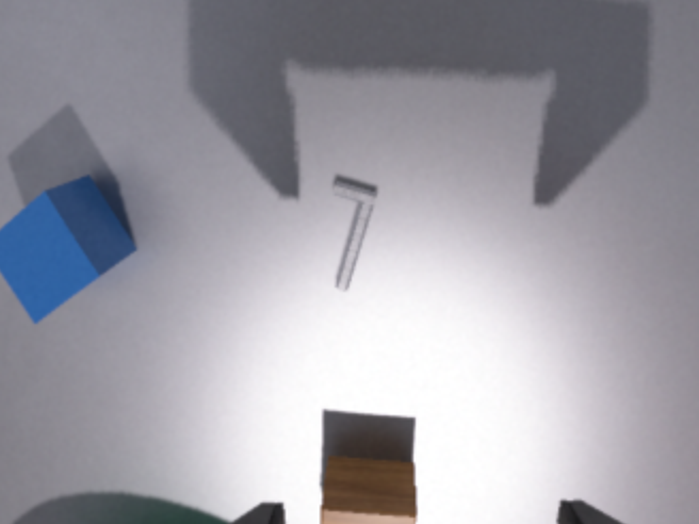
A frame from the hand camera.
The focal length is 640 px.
Query: i need the depth for the cube near 367,518
Give it in centimeters. Roughly is fine. Leave out the unit.
Result: 20
Query: How far away from the viewer does the hex key near 356,228 sit? Give it in centimeters. Roughly is fine. Leave out the unit.
Result: 20
Query: Is the surface at 150,99 less than 10 centimeters from the camera?
Result: no
Query: Report the depth value at the surface at 563,150. Give it in centimeters. Roughly is fine. Leave out the unit.
Result: 20
Query: I'd like to know the distance between the surface at 280,341 and the surface at 150,99. Give it in centimeters. Roughly is fine. Leave out the unit.
Result: 9
Query: Calculate the distance from the hex key near 356,228 to the cube near 367,518. Give it in centimeters. Roughly is fine. Leave out the unit.
Result: 10
Query: the depth at the surface at 116,246? Give it in centimeters. Roughly is fine. Leave out the unit.
Result: 20
